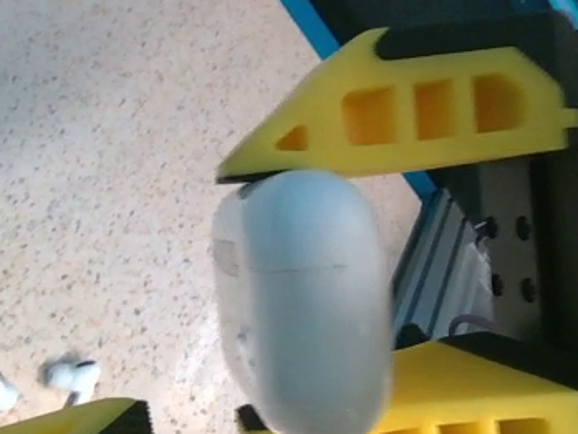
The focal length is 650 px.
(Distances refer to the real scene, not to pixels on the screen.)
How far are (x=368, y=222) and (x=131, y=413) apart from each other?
0.137 ft

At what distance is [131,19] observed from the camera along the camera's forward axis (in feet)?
1.49

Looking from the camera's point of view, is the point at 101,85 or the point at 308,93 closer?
the point at 308,93

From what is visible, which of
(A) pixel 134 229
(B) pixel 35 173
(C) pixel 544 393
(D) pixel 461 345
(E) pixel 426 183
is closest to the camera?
(C) pixel 544 393

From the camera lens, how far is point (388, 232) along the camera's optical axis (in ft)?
1.93

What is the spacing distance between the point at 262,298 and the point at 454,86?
0.173 feet

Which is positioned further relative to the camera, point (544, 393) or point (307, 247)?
point (544, 393)

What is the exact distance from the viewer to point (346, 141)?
0.381 feet

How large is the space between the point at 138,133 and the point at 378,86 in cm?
32.4

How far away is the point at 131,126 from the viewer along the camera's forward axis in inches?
16.43

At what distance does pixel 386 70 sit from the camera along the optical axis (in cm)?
11.4

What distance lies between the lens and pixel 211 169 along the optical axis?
453mm

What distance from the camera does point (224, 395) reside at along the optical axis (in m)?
0.39

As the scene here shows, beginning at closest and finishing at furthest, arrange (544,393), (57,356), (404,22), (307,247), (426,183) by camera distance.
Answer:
(307,247) < (544,393) < (57,356) < (404,22) < (426,183)

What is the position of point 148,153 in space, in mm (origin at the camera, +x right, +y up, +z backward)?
(-87, 40, -419)

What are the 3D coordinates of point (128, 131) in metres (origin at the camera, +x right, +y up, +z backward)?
(-0.097, 0.053, -0.413)

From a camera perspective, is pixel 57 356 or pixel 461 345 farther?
pixel 57 356

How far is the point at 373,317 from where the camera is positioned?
3.67 inches

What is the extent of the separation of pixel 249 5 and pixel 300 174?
0.50m

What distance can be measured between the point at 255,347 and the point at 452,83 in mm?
58

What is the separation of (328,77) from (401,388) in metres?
0.06

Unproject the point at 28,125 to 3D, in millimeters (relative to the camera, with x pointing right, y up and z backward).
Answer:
(-138, 50, -366)

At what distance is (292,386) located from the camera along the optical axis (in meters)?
0.09
